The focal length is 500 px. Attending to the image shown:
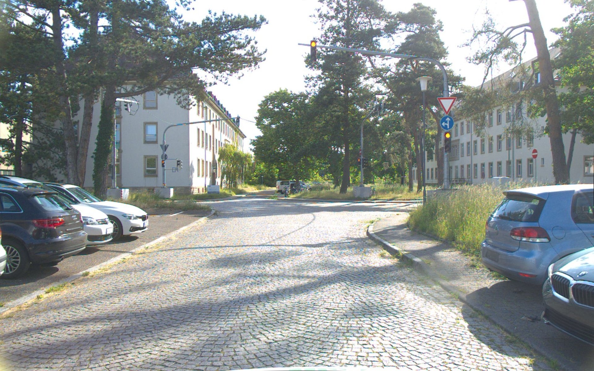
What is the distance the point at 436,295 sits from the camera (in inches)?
276

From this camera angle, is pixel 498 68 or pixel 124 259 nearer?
pixel 124 259

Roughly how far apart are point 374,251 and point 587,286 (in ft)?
23.8

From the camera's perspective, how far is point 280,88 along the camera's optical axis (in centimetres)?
6450

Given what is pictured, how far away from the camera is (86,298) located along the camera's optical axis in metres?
6.84

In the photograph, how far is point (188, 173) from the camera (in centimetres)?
5423

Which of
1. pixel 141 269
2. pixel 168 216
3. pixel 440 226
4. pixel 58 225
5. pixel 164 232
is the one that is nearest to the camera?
pixel 58 225

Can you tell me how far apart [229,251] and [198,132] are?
50652mm

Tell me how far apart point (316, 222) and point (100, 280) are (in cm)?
1170

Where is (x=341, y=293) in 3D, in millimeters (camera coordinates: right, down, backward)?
(546, 1456, -6891)

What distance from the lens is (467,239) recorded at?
10.8 m

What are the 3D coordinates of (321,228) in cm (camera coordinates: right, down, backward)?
(66, 148, -1697)

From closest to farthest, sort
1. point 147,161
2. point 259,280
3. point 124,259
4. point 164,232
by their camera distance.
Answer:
1. point 259,280
2. point 124,259
3. point 164,232
4. point 147,161

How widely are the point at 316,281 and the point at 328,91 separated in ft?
140

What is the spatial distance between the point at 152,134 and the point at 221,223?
37.9m

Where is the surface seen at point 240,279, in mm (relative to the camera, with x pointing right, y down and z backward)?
(-983, 1474, -7980)

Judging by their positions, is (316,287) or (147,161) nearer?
(316,287)

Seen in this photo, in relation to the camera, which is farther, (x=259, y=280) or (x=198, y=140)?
(x=198, y=140)

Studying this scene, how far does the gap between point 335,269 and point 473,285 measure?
2417 millimetres

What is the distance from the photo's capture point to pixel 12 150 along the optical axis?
44439 mm

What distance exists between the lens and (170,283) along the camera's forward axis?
7696 millimetres

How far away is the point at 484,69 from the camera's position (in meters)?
26.1

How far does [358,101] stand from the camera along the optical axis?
146ft
